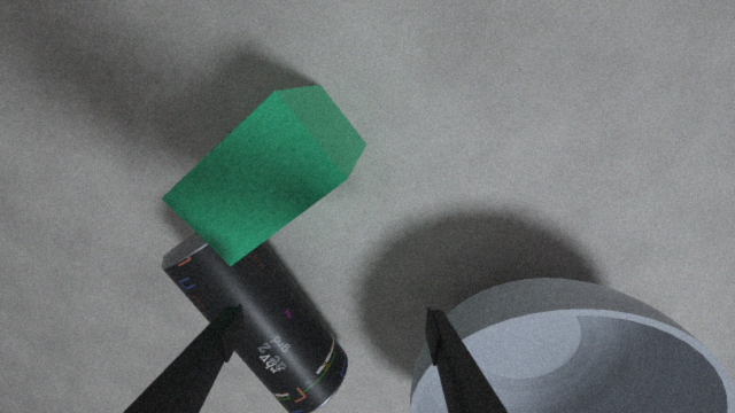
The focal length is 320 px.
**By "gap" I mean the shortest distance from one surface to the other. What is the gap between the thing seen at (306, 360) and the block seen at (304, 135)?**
1.1 centimeters

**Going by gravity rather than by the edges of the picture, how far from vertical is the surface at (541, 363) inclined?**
90 deg

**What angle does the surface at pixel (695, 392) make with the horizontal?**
81 deg

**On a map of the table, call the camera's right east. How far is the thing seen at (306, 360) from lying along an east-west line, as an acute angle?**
61 deg

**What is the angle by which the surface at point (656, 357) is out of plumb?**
31 deg

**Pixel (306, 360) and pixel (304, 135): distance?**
14.5 centimeters

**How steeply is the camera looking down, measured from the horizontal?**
66 deg

